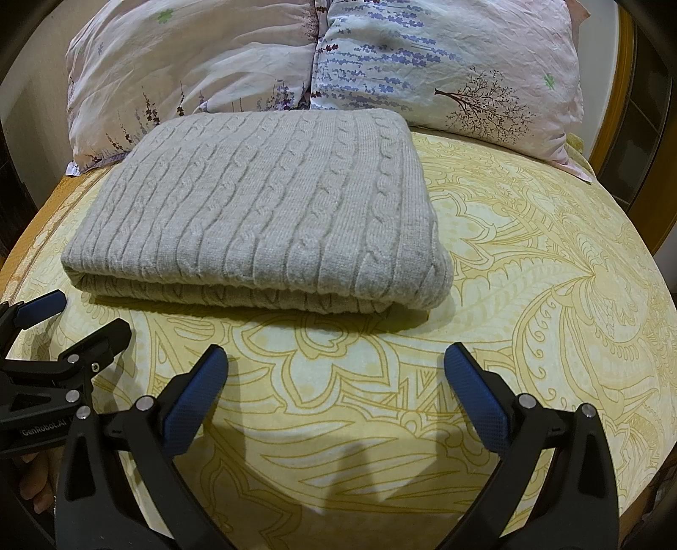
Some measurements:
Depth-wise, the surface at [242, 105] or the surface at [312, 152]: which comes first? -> the surface at [312, 152]
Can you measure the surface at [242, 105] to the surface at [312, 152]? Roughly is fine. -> 9 inches
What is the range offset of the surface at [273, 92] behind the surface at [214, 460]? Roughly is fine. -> 7 inches
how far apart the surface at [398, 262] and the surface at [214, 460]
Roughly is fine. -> 5 inches
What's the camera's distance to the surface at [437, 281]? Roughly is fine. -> 4 inches
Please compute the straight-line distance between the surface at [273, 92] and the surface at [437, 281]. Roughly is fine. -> 12 inches
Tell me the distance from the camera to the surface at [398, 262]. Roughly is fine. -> 4 inches
